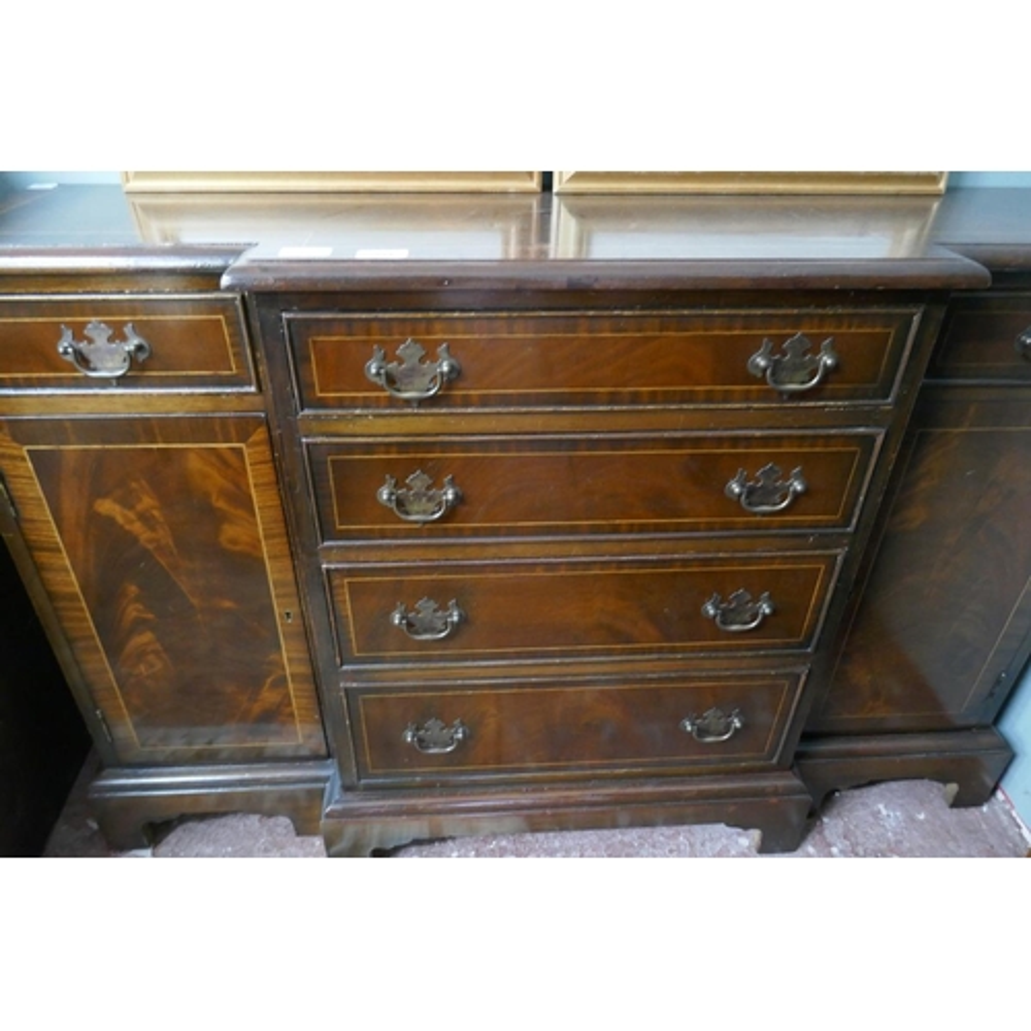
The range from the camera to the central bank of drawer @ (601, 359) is 91.3 centimeters.
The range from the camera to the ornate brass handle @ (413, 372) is 90.7 centimeters.
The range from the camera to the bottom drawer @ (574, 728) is 116.3 centimeters.
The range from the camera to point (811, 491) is 99.7 centimeters.
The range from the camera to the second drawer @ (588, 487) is 98.4 centimeters.
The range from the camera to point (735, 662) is 111.7 centimeters.
